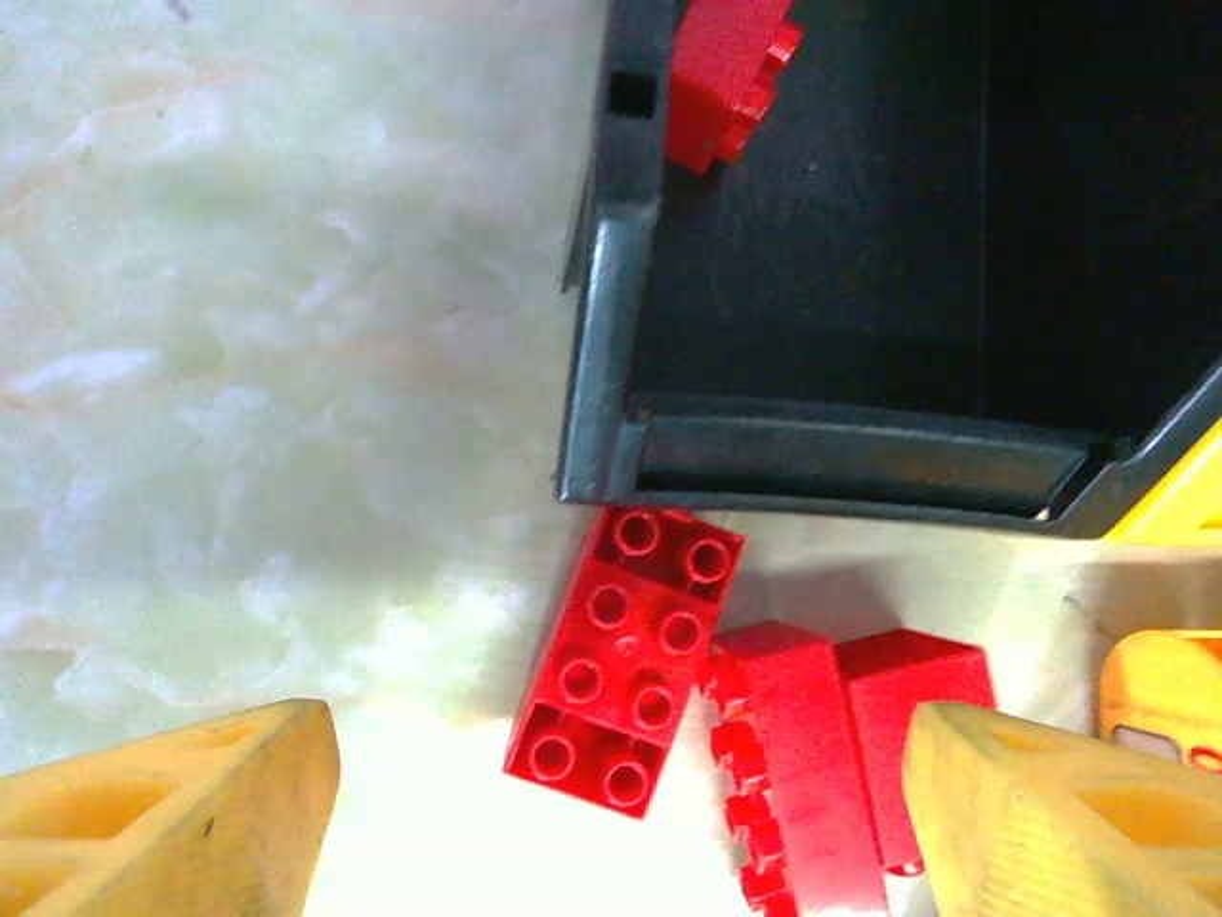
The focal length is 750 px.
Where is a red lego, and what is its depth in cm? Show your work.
Position in the image: (625, 660)
Endpoints: (553, 626), (694, 680)
Span in pixels = √((694 - 553)² + (680 - 626)²) = 151 px
Actual span ≈ 3.2 cm
Distance = focal length · actual span / span in pixels = 750 · 3.2 / 151 = 15.9 cm
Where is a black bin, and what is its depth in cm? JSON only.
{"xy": [860, 251], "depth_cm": 19.0}
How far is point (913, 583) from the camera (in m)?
0.188
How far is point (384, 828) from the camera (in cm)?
16.5
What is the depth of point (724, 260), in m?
0.185
